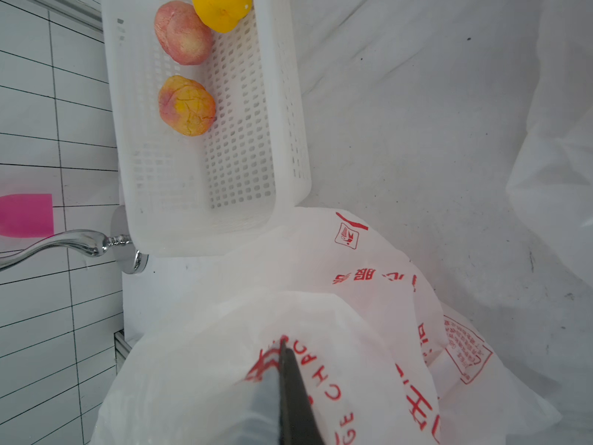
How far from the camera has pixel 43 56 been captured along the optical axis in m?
0.483

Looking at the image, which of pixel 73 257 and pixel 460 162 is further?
pixel 73 257

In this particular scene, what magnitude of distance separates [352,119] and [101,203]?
2.136 ft

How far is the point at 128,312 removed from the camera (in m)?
0.575

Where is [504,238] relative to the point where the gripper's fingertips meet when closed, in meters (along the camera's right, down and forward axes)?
(0.162, -0.040, 0.103)

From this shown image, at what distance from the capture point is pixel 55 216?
1.727 feet

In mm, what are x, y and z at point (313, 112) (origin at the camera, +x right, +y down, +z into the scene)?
(17, -113, 276)

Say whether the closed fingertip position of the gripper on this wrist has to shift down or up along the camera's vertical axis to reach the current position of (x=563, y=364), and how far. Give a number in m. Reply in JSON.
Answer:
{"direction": "down", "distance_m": 0.041}

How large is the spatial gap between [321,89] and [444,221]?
17.2cm

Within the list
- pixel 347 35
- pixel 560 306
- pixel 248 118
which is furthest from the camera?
pixel 248 118

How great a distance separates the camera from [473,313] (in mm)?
212

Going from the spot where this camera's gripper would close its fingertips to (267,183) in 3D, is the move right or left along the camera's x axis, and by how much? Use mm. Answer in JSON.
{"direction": "left", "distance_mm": 32}

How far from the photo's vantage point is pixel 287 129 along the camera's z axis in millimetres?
190

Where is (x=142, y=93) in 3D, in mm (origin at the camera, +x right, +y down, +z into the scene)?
(-221, -173, 343)

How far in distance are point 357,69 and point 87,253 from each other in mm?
575

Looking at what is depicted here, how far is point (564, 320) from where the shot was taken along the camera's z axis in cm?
18.4

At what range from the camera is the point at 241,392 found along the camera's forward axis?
0.074 meters

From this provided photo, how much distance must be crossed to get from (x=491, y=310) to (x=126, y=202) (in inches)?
15.96

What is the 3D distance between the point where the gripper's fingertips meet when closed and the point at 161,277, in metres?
0.468

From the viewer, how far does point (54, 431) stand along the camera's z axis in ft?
1.869

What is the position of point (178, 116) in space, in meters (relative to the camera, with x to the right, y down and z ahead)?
(-0.155, -0.129, 0.317)

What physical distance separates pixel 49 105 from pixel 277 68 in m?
0.618

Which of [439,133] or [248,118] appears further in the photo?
[248,118]

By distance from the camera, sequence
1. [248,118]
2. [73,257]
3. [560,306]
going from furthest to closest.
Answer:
[73,257]
[248,118]
[560,306]

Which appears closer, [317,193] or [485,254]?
[485,254]

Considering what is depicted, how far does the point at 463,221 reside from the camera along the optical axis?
0.211m

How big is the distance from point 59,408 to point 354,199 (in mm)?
845
